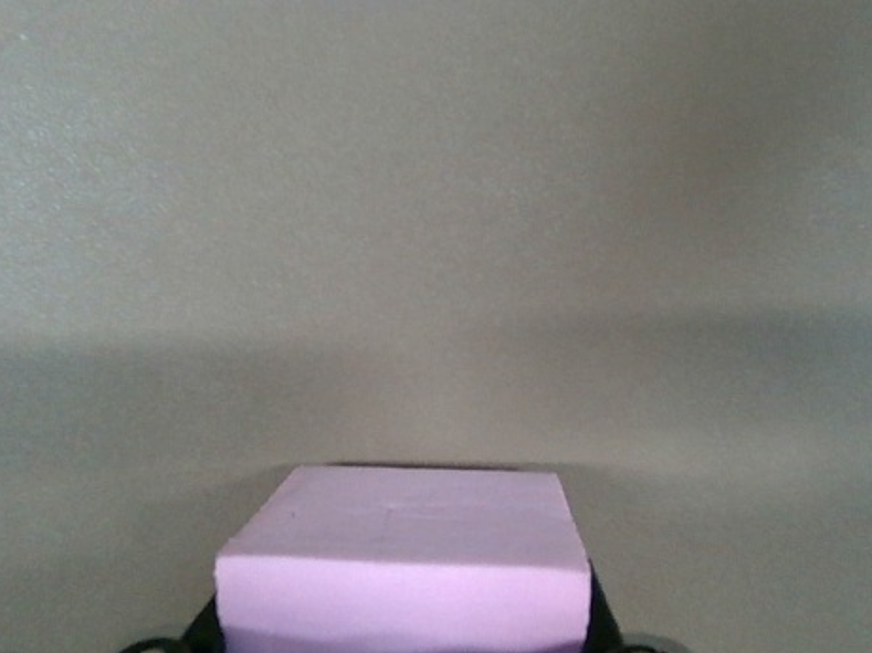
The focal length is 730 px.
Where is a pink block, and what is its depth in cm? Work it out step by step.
Pixel: (404, 608)
Endpoints: (221, 622), (586, 622)
Apparent span = 586 - 221 = 365 px
Real span: about 6.0 cm
Depth = focal length * real span / apparent span = 730 * 6.0 / 365 = 12.0 cm
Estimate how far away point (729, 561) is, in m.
0.202
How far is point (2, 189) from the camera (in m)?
0.176
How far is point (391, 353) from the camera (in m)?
0.188
